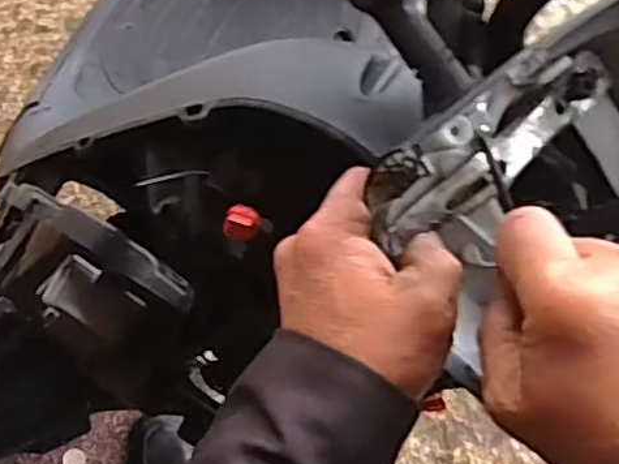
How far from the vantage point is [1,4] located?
4.087ft

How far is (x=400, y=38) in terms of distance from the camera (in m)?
0.328

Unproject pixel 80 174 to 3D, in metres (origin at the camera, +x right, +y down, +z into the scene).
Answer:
(-0.242, -0.061, 0.752)

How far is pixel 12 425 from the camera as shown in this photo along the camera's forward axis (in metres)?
0.768

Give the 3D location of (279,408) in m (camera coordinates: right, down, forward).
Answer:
(-0.014, 0.070, 0.300)

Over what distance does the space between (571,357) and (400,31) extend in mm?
145

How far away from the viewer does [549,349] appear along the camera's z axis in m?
0.271

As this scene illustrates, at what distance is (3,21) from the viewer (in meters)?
1.245

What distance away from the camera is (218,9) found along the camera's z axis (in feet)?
3.062

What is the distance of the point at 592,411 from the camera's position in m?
0.266

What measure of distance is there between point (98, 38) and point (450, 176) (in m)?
0.637

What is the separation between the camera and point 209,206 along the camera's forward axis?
442 mm

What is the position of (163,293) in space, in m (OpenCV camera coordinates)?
(-0.078, 0.033, 0.385)

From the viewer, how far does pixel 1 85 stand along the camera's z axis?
1.231 meters
